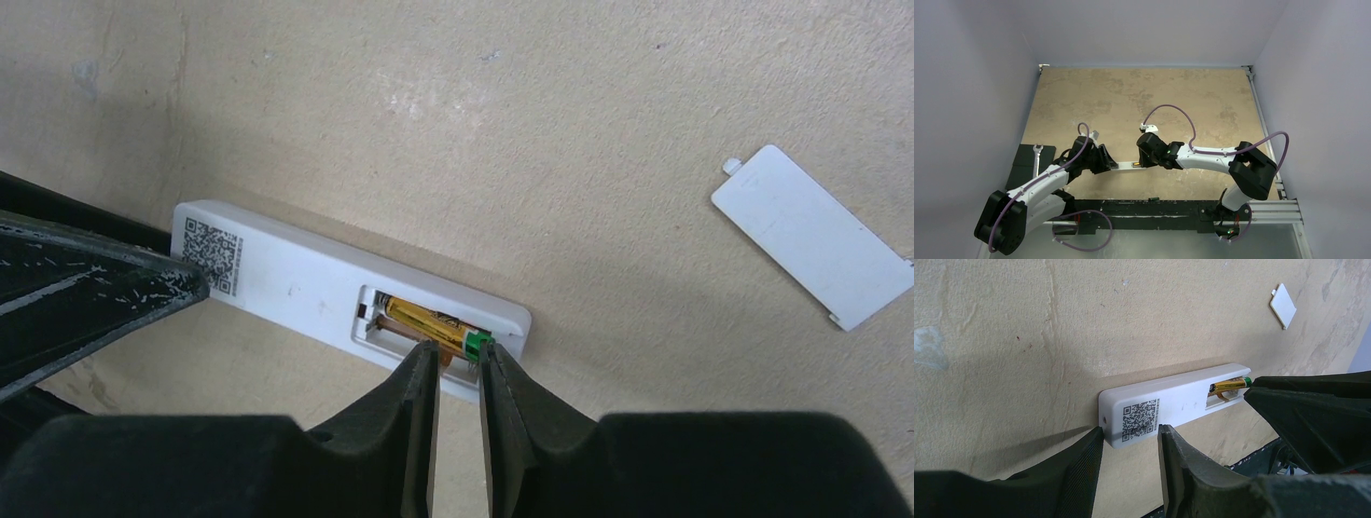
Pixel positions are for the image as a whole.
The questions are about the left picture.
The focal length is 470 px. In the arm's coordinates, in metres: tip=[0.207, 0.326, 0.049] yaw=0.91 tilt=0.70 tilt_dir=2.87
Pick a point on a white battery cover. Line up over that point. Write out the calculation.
White battery cover: at (814, 236)
Where the gripper would land: (475, 331)
Error right in the picture ≈ 0.104 m
Error up in the picture ≈ 0.035 m
Picture right, in the arm's axes = (cos(yaw), sin(yaw)) = (cos(0.91), sin(0.91)) = (0.614, 0.790)
Picture up, in the arm's axes = (-sin(yaw), cos(yaw)) = (-0.790, 0.614)
Move = error right * picture right + error up * picture up = 0.104 * (0.614, 0.790) + 0.035 * (-0.790, 0.614) = (0.036, 0.104) m
New position = tip + move = (0.207, 0.326) + (0.036, 0.104) = (0.243, 0.430) m
Length of the move = sqrt(0.036^2 + 0.104^2) = 0.110 m
Already lined up (within 0.02 m)? 0.110 >= 0.02, so no
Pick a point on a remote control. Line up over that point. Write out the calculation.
Remote control: at (292, 280)
Where the gripper would land: (475, 331)
Error right in the picture ≈ -0.072 m
Error up in the picture ≈ 0.014 m
Picture right, in the arm's axes = (cos(yaw), sin(yaw)) = (cos(0.91), sin(0.91)) = (0.614, 0.790)
Picture up, in the arm's axes = (-sin(yaw), cos(yaw)) = (-0.790, 0.614)
Move = error right * picture right + error up * picture up = -0.072 * (0.614, 0.790) + 0.014 * (-0.790, 0.614) = (-0.055, -0.048) m
New position = tip + move = (0.207, 0.326) + (-0.055, -0.048) = (0.152, 0.278) m
Length of the move = sqrt((-0.055)^2 + (-0.048)^2) = 0.073 m
Already lined up (within 0.02 m)? 0.073 >= 0.02, so no
